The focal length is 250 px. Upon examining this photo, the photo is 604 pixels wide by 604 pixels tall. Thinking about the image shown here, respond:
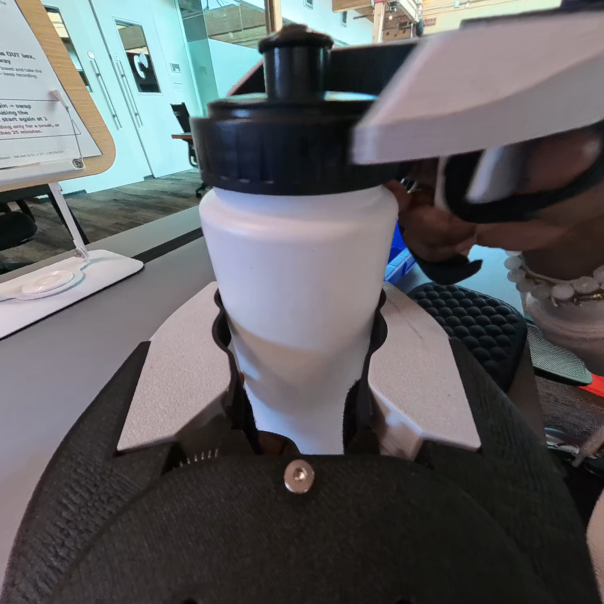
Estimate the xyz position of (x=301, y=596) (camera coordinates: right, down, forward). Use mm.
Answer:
(0, 43, 37)

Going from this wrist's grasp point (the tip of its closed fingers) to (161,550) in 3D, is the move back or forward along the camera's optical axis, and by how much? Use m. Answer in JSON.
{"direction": "back", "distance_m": 0.103}

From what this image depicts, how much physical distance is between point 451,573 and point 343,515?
0.017 m

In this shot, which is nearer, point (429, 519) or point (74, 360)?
point (429, 519)

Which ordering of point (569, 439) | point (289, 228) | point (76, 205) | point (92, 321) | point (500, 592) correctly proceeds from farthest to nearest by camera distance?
point (76, 205) → point (569, 439) → point (92, 321) → point (289, 228) → point (500, 592)

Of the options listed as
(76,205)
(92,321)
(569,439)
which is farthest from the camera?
(76,205)

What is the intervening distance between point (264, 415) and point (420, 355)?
81 mm

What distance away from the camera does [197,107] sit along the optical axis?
4.861 meters

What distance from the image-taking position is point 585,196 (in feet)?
0.339

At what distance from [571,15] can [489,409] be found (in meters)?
0.078

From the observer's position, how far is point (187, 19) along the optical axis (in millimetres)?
4150

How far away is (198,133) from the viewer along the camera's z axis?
6.6cm

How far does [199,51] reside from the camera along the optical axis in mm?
4334

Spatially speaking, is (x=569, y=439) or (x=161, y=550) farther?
(x=569, y=439)

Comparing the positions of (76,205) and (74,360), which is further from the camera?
(76,205)

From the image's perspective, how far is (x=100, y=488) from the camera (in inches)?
2.02

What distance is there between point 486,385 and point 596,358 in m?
0.202

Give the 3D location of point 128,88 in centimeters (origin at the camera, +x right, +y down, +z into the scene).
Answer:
(-261.6, -322.4, 382.8)

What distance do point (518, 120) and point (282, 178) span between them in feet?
0.148

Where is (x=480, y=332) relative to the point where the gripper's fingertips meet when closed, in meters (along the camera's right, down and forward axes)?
(0.184, 0.041, 0.117)

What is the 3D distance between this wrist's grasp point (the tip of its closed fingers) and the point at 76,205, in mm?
4492

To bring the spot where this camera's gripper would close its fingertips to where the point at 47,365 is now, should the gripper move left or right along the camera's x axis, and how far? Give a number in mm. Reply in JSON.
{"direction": "left", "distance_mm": 270}

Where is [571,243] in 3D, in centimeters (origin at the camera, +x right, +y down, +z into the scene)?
(14.2, -3.1, 13.3)

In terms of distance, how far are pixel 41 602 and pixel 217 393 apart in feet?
0.134

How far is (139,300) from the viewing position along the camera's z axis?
36.3cm

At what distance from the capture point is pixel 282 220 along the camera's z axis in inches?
2.65

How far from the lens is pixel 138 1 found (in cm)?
366.3
